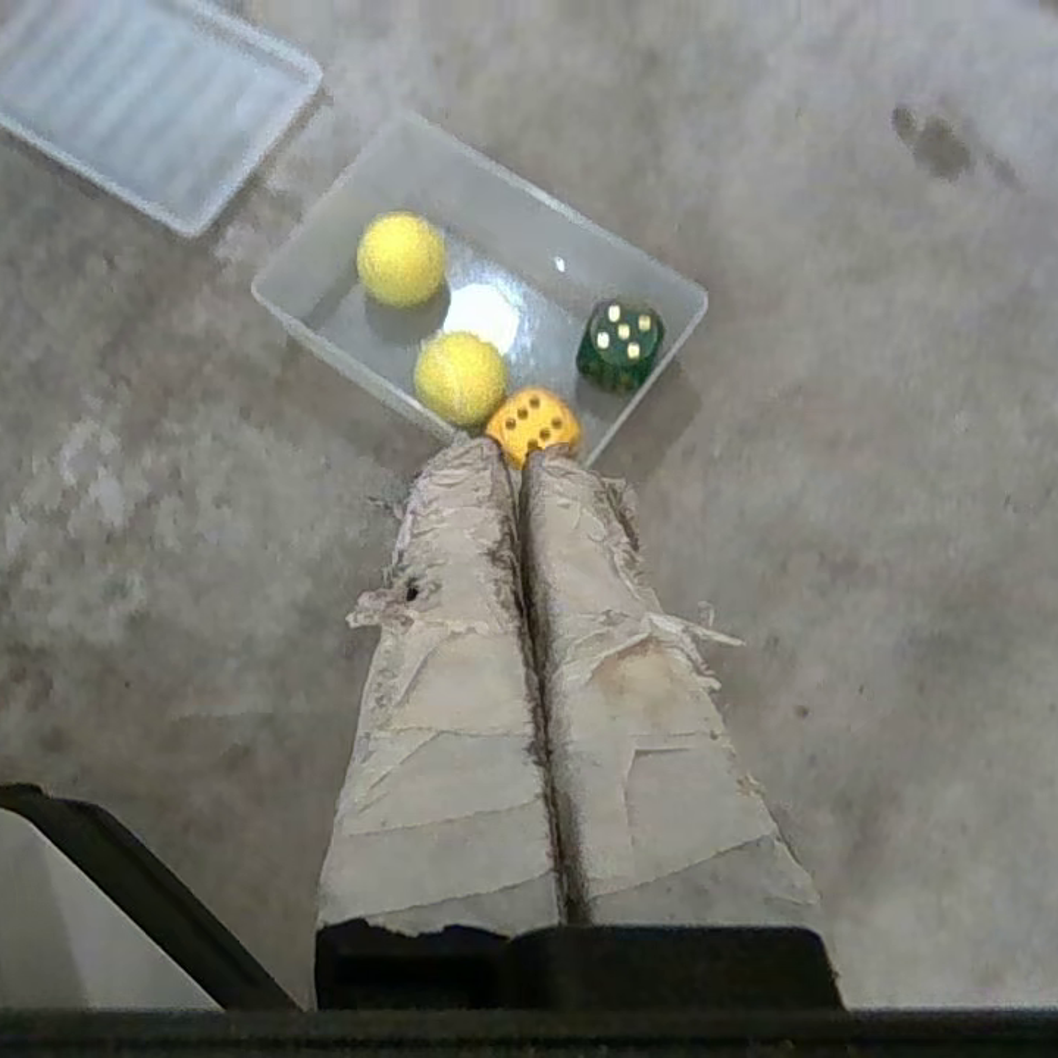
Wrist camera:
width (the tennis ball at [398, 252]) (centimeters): 6
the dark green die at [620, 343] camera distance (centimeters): 64
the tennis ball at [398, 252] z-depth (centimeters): 67
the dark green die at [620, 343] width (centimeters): 5
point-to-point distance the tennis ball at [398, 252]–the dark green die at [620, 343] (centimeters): 17
